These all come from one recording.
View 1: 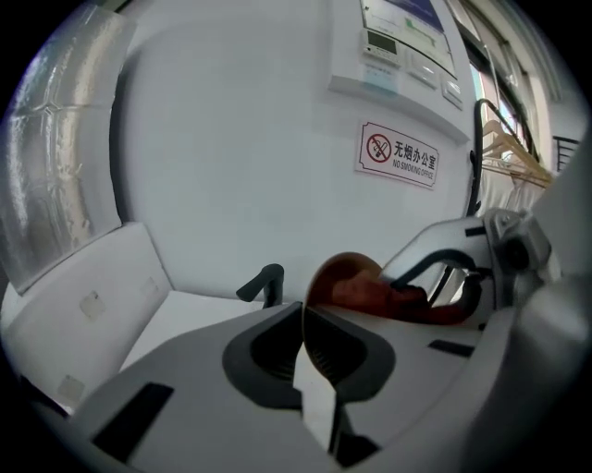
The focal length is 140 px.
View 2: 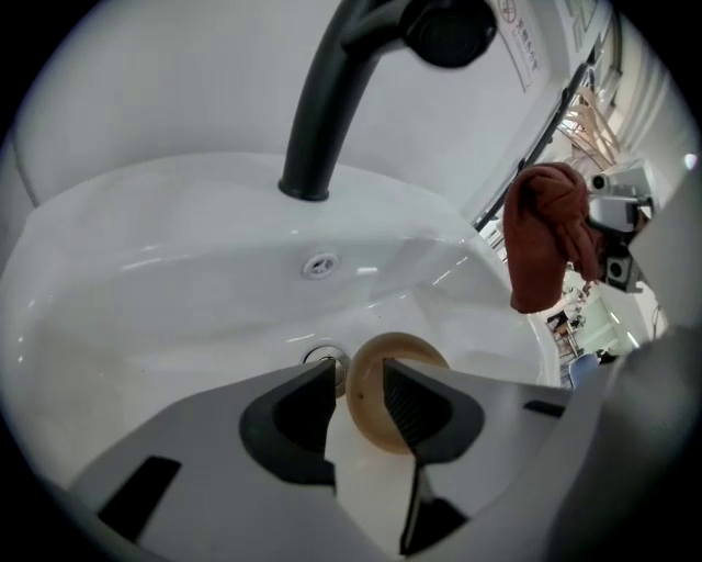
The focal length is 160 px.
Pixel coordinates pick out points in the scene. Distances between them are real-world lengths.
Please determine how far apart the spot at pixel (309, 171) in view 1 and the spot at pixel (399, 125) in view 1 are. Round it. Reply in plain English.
Roughly 25 cm.
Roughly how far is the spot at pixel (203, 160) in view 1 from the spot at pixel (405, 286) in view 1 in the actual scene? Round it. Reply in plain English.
Just about 40 cm.
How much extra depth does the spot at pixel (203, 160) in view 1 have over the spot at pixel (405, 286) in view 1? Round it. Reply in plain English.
About 16 cm further away.
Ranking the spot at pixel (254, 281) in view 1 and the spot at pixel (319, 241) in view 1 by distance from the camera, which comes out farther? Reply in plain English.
Farther: the spot at pixel (319, 241) in view 1
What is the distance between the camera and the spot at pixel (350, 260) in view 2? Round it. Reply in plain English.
Maybe 15 cm.
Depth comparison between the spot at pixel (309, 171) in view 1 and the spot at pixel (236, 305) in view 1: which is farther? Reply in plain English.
The spot at pixel (236, 305) in view 1 is the farther one.
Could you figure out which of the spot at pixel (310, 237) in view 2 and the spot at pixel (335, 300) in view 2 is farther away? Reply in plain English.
That would be the spot at pixel (335, 300) in view 2.
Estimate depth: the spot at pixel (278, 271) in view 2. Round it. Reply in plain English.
Looks like 12 cm.
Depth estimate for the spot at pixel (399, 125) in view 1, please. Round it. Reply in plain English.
Its depth is about 23 cm.
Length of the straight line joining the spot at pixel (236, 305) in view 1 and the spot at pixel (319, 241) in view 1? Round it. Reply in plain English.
Somewhere around 30 cm.
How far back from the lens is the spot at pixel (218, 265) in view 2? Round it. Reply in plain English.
9 cm or so.
